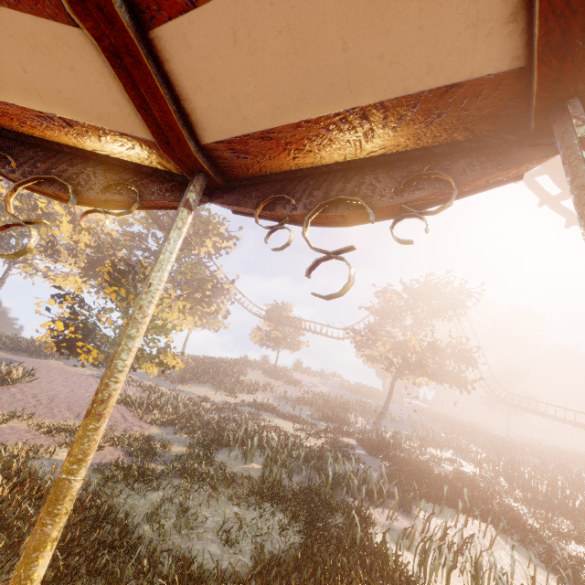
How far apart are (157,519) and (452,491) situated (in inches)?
613

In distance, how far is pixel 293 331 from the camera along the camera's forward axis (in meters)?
47.3

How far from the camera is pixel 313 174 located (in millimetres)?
1878

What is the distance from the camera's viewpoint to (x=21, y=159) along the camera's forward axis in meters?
2.04

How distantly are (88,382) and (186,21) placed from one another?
1077 inches

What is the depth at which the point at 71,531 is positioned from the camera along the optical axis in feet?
18.3

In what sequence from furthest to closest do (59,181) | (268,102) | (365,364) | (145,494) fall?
(365,364)
(145,494)
(59,181)
(268,102)

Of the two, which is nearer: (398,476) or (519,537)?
(519,537)

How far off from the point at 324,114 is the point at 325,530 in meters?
10.5

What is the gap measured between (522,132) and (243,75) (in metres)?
1.37

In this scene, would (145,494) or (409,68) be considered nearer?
(409,68)

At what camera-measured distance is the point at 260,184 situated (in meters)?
2.03

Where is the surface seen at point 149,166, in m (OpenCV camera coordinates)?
(-1.06, -0.93, 2.16)

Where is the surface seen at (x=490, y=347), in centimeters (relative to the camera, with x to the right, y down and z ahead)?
(4715, 1318, 6969)

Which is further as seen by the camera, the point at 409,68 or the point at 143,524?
the point at 143,524

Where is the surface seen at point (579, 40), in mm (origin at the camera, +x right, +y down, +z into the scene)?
(940, -823, 956)

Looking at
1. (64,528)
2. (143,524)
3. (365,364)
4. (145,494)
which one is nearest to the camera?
(64,528)

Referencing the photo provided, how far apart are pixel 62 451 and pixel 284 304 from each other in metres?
41.8

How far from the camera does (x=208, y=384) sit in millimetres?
34156

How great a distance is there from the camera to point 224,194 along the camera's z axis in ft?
6.98

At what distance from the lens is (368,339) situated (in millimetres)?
25578

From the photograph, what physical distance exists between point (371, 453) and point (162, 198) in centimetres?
2293

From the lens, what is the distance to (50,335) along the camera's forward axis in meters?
11.0
